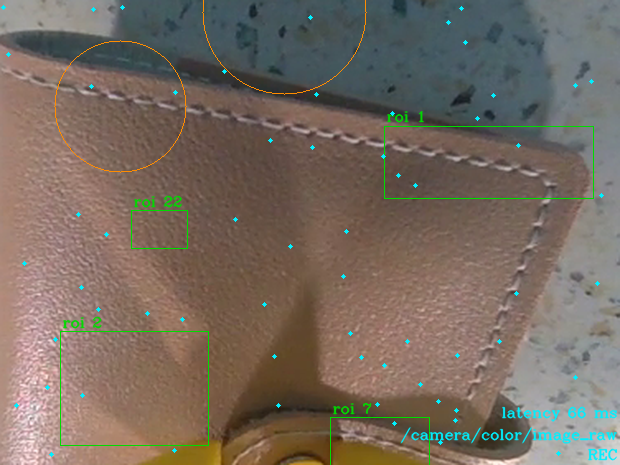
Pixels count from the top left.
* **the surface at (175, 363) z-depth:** 84 millimeters
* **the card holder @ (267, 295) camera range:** 80 millimeters
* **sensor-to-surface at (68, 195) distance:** 75 millimeters
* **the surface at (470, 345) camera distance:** 83 millimeters
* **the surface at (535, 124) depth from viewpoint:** 91 millimeters
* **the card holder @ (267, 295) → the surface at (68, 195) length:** 27 millimeters
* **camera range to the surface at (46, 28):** 90 millimeters
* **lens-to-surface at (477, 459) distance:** 89 millimeters
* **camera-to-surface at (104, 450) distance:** 90 millimeters
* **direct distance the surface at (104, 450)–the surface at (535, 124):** 76 millimeters
